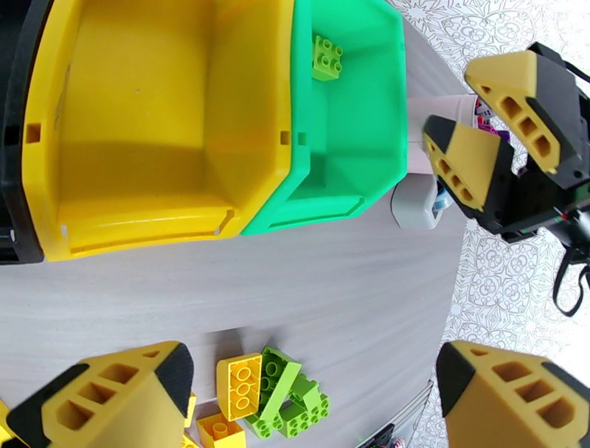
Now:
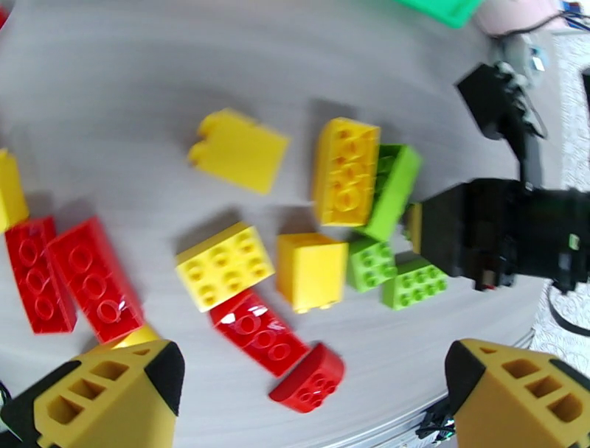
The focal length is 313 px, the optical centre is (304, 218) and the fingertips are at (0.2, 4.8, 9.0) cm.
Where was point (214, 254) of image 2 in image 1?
out of view
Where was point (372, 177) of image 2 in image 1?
[261, 384]
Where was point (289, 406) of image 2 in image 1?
out of view
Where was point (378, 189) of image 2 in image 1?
[269, 388]
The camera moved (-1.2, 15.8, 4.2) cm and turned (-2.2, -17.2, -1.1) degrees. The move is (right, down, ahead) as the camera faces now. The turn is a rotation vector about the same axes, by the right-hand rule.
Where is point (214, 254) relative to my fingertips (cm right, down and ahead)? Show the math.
In image 1: out of view, so can't triangulate
Depth: about 16.1 cm
Right of the camera: about -4.8 cm
Down from the camera: about 1.9 cm
Offset = (right, down, depth) - fingertips = (-4.8, 1.9, 16.1) - (0.2, 4.8, 9.0) = (-5.0, -2.9, 7.1) cm
Between the fingers? no
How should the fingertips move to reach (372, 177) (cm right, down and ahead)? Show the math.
In image 1: (261, 384)
Lens distortion: too large to triangulate
Depth: about 19.8 cm
Right of the camera = (x - centre x) * depth / focal length = (372 - 304) * 19.8 / 313 = 4.3 cm
Down from the camera = (y - centre y) * depth / focal length = (177 - 218) * 19.8 / 313 = -2.6 cm
Offset = (right, down, depth) - fingertips = (4.3, -2.6, 19.8) - (0.2, 4.8, 9.0) = (4.1, -7.4, 10.8) cm
Between the fingers? no
